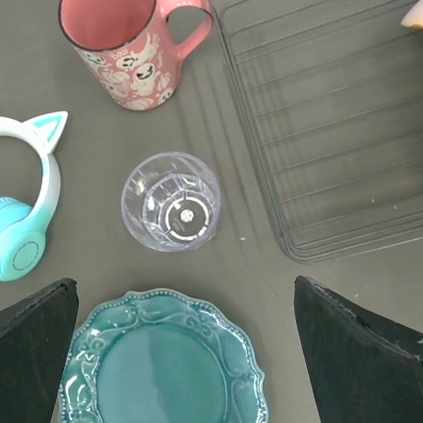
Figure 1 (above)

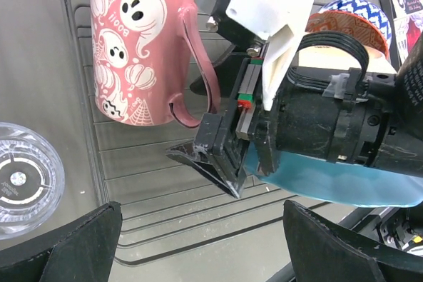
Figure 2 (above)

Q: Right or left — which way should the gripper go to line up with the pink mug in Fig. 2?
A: left
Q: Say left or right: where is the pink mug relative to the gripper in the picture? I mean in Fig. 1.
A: left
